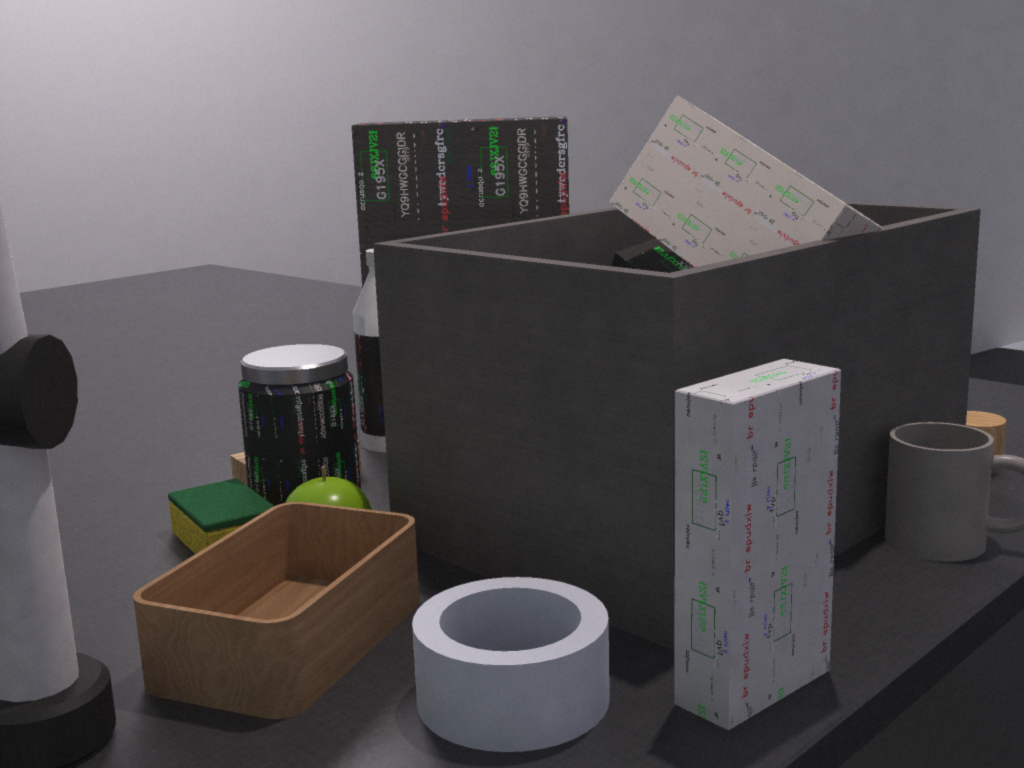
Input: Guess how far the box at (x=754, y=536) is from the lens. Answer in millimeters.
Output: 579 mm
Input: How far off is point (x=903, y=388) from whoever took this picture? Answer in millimeters.
Output: 837 mm
Input: Of point (x=235, y=191) and point (x=727, y=217), which sits deeper in the scene?
Output: point (x=235, y=191)
